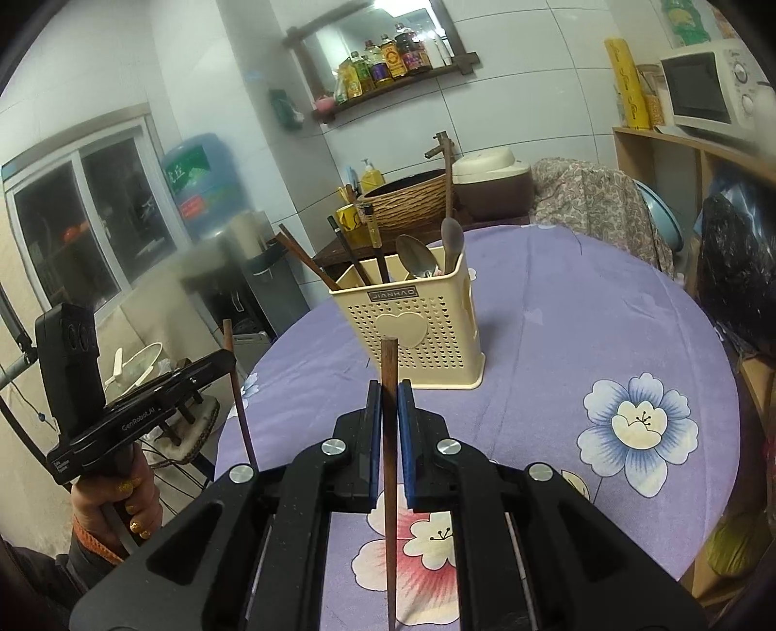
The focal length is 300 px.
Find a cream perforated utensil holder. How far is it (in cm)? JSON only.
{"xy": [417, 335], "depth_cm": 30.9}
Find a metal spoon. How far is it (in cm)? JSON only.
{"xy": [416, 257], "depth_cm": 32.0}
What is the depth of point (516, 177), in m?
0.68
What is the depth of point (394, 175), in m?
1.24
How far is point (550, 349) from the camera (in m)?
0.33
